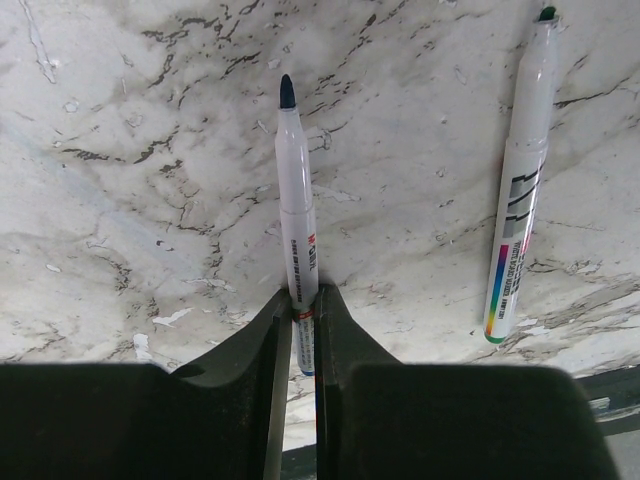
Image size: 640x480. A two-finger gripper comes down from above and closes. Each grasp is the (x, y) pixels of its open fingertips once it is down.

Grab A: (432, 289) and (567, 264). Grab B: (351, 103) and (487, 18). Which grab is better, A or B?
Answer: A

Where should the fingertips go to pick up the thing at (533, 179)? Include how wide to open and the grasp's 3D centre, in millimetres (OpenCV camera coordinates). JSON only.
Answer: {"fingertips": [[456, 245], [556, 226]], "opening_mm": 32, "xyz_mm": [60, -3, 128]}

